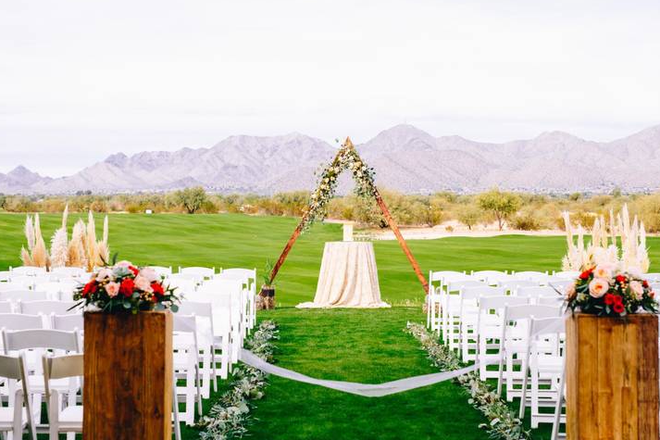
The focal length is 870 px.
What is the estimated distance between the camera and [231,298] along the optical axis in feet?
30.8

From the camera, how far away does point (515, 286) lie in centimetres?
1099

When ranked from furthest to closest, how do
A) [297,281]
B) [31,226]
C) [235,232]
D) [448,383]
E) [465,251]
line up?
1. [235,232]
2. [465,251]
3. [297,281]
4. [31,226]
5. [448,383]

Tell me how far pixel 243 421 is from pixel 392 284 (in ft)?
62.0

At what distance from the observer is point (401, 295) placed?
77.1 ft

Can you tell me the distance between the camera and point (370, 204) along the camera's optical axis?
1692cm

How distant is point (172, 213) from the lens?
49179 millimetres

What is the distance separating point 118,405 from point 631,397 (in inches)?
96.0

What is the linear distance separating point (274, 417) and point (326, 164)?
9.98m

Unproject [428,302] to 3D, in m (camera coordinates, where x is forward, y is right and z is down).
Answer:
(14.76, 1.67, 1.40)

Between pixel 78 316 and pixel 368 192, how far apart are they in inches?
415

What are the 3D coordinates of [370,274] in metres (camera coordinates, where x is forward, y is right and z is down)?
(16.89, 0.79, 1.06)

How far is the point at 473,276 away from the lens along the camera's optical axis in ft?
41.1

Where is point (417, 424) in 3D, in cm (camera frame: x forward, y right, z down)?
(711, 72, 167)

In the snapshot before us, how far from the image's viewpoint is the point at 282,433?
6.78 metres

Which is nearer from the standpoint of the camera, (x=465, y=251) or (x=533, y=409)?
(x=533, y=409)

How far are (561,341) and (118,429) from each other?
21.3 feet

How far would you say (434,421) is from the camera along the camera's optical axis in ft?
23.7

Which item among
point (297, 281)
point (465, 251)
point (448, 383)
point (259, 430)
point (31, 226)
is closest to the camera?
point (259, 430)

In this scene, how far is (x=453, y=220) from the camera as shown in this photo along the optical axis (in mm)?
49079

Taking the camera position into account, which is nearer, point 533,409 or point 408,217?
point 533,409

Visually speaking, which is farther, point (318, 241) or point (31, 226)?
point (318, 241)

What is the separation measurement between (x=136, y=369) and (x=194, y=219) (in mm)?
41582
